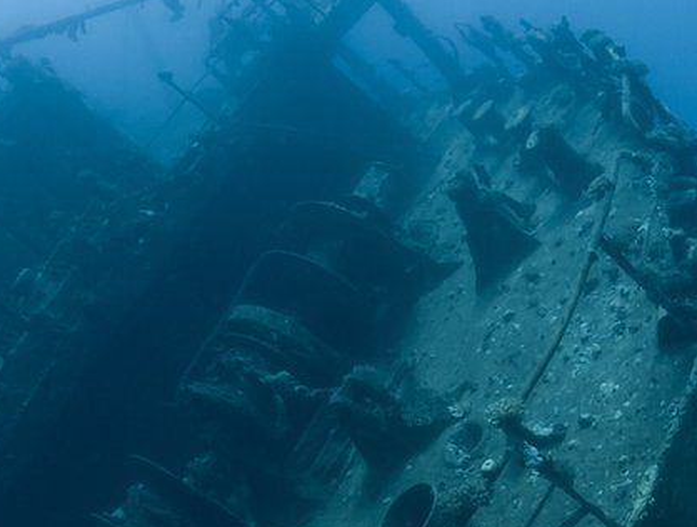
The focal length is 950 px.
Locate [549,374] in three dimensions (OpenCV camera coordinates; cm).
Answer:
(171, 98, 857)

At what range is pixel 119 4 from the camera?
53.3ft

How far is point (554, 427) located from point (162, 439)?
5703 millimetres

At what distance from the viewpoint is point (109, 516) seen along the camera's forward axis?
9.44 meters

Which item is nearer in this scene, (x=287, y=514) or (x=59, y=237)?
(x=287, y=514)

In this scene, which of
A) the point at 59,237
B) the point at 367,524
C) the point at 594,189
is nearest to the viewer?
the point at 367,524

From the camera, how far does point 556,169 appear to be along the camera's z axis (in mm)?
11219

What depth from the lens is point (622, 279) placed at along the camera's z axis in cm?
883

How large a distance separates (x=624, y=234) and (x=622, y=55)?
3540 mm

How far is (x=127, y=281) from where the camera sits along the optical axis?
37.5 ft

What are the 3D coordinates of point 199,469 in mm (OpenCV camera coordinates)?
(-1585, 2190, 9818)

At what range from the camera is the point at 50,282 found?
11567mm

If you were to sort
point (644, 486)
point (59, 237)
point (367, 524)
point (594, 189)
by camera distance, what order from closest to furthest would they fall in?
1. point (644, 486)
2. point (367, 524)
3. point (594, 189)
4. point (59, 237)

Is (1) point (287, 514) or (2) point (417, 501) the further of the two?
(1) point (287, 514)

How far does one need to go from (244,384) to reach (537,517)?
12.3 ft

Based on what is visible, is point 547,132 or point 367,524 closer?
point 367,524

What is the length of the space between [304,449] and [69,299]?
3.42 meters

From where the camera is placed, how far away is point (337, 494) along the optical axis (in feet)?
31.7

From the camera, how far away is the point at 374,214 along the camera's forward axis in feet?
38.6

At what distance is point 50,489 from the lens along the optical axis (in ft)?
35.7

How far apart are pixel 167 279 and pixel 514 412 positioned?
6.57m

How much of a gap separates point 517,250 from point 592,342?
242 cm

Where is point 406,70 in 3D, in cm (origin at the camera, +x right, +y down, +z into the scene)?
(106, -383, 1966)
